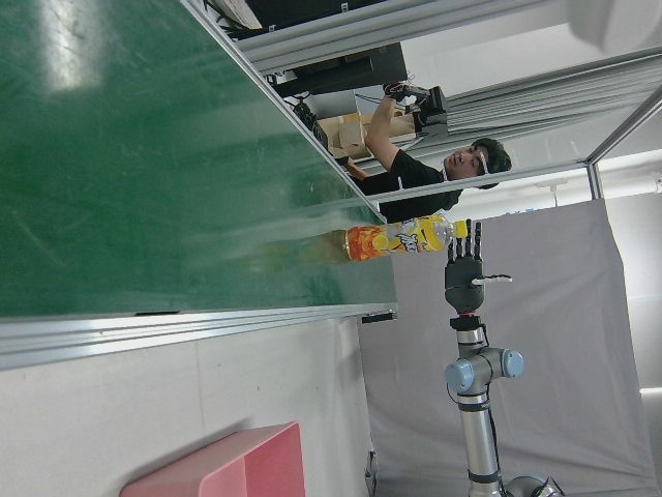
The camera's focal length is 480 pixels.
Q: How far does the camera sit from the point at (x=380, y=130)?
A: 207.0 centimeters
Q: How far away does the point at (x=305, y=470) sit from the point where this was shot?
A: 106.1 centimeters
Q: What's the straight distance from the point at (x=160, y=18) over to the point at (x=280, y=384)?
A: 80.0 centimeters
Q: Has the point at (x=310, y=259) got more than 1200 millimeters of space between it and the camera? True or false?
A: False
